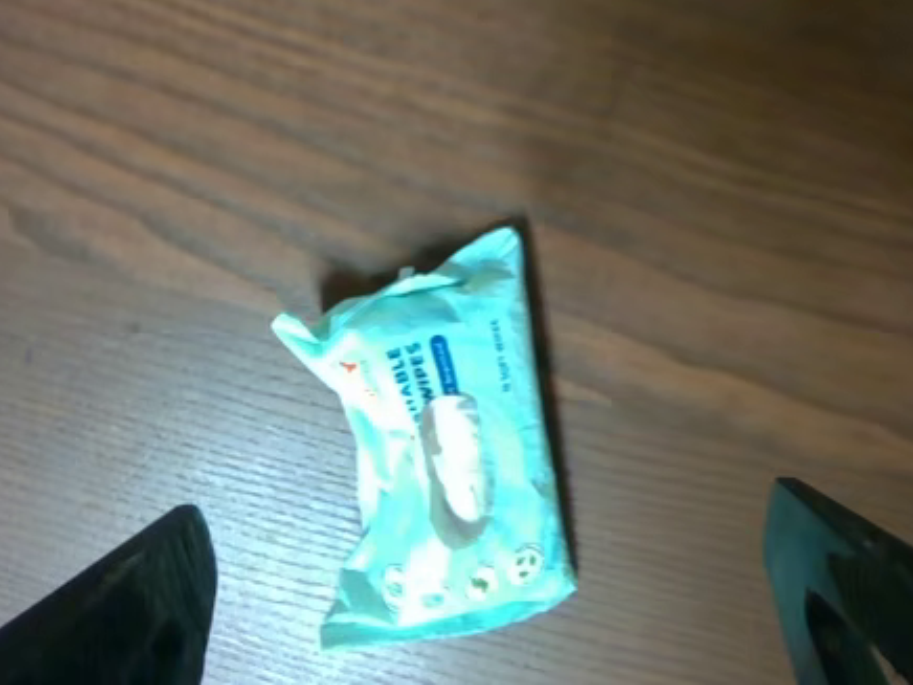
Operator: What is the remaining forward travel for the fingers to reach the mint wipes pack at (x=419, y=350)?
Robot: about 0.097 metres
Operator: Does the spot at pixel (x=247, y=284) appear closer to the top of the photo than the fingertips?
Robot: yes
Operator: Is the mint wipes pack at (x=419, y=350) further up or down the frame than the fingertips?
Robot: up
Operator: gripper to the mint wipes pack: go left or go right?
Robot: left
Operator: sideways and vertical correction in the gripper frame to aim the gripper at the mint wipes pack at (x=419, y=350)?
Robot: left 0.015 metres, down 0.020 metres
